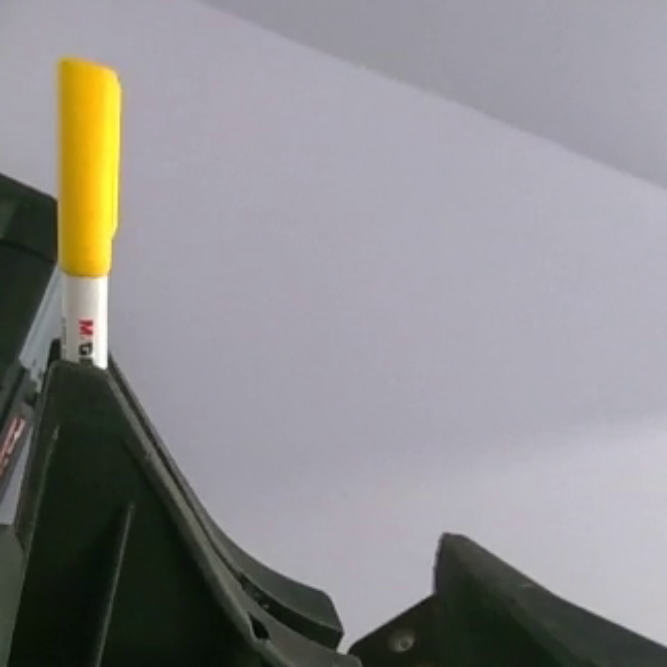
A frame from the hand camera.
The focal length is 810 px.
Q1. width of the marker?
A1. Roughly 1.2 cm.

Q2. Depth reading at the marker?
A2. The depth is 15.5 cm.

